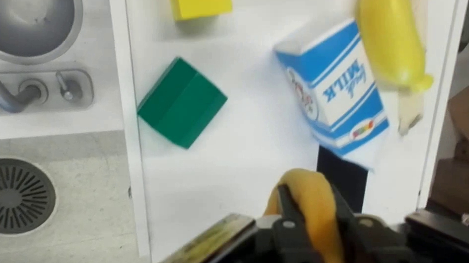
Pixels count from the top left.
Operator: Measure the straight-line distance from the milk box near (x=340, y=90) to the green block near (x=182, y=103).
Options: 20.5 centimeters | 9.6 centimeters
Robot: 9.6 centimeters
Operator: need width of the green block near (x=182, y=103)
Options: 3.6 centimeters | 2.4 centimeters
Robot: 3.6 centimeters
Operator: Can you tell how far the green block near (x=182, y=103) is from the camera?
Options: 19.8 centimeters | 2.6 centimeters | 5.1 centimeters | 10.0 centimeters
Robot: 19.8 centimeters
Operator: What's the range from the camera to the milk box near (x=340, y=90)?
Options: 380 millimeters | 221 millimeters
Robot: 221 millimeters
